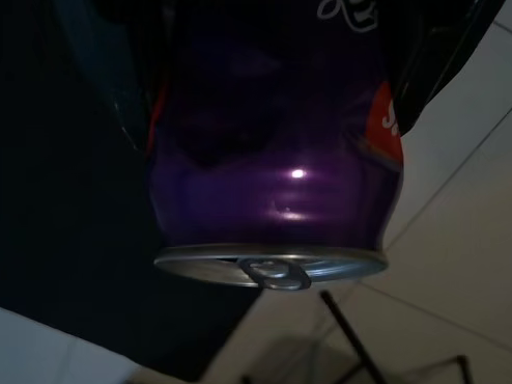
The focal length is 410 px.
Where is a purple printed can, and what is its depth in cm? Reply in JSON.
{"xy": [277, 173], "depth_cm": 6.6}
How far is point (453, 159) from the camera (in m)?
0.722
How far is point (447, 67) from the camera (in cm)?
7.0
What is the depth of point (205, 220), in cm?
7.1
